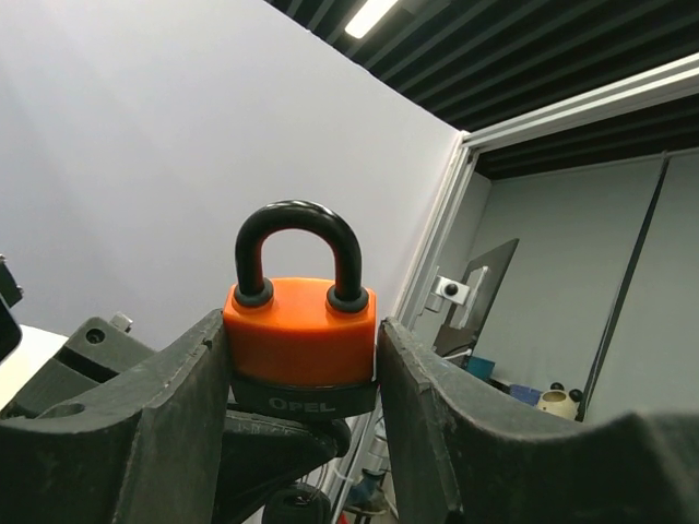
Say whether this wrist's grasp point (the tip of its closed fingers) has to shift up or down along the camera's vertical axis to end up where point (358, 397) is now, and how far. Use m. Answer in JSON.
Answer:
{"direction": "down", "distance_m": 0.018}

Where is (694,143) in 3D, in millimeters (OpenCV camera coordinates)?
(1905, -657, 2761)

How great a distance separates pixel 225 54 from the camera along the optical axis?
0.744 meters

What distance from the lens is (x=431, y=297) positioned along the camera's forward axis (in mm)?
899

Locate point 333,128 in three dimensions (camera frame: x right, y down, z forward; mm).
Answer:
(-29, -234, 828)

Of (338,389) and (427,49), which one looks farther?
(427,49)

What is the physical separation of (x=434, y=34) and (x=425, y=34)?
60 millimetres

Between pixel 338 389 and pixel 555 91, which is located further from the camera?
pixel 555 91

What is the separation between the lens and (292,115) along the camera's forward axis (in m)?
0.796

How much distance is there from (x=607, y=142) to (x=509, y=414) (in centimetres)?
353.1

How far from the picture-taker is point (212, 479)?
10.9cm

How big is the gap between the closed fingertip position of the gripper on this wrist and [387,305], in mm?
761

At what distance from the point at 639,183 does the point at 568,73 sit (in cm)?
81.5

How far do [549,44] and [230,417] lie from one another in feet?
9.512

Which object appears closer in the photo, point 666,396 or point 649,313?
point 666,396

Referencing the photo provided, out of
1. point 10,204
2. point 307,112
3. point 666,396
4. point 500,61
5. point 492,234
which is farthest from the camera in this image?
point 492,234

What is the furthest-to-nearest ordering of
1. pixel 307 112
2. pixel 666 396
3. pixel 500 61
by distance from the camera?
pixel 500 61, pixel 666 396, pixel 307 112

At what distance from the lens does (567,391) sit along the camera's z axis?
2.789 m

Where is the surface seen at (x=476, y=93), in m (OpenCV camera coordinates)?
(0.820, -1.097, 3.146)

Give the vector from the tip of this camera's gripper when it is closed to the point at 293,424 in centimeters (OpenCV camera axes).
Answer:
(-0.5, 3.8, 1.5)

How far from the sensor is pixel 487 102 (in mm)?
3246

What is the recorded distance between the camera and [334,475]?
86.1 centimetres

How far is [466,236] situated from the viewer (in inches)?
159.93

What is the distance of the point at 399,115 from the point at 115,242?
540 mm

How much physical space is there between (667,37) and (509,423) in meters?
2.844

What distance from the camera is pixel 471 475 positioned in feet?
0.201

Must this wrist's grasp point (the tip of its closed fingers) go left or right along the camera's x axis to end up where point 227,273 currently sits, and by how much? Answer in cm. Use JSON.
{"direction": "left", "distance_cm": 19.0}
